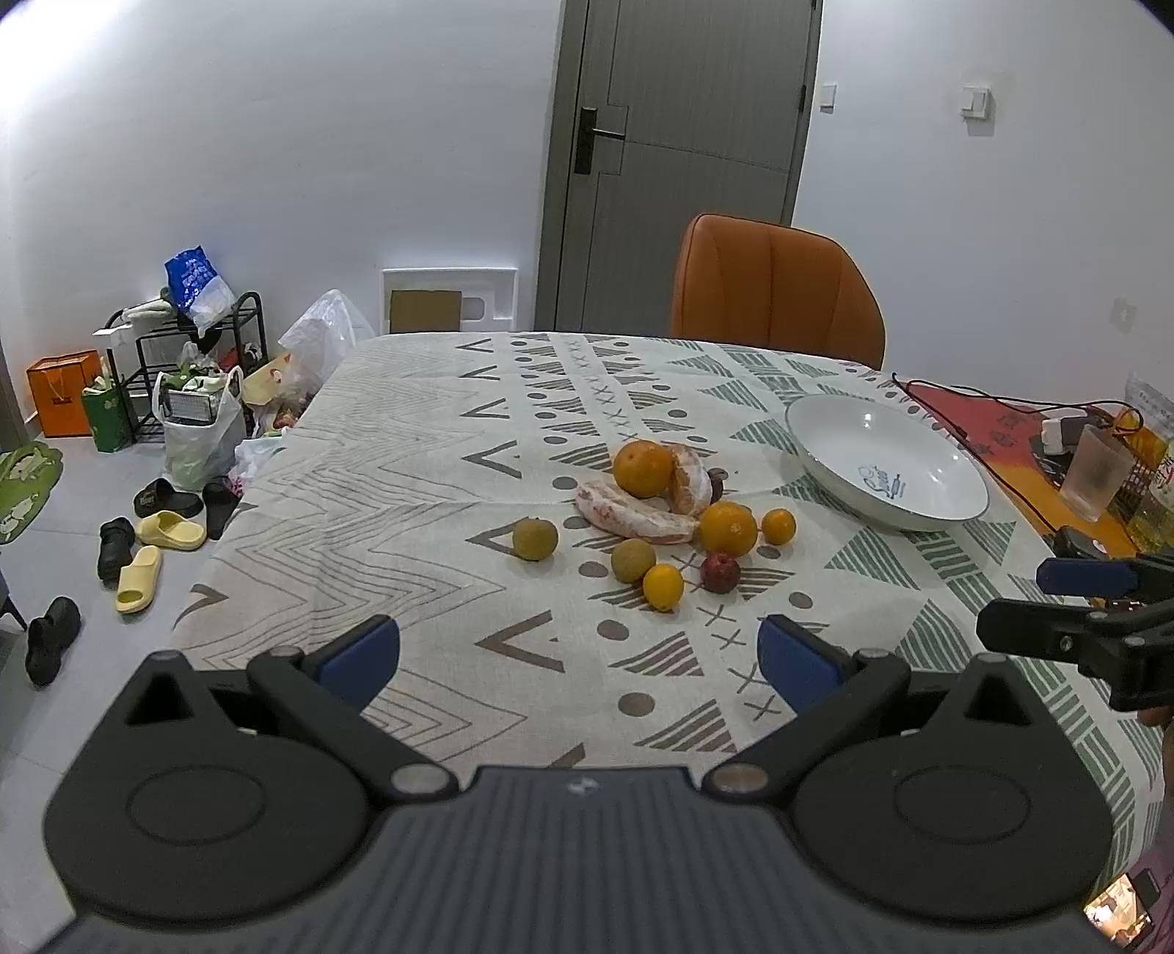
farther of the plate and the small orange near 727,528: plate
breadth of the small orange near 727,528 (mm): 38
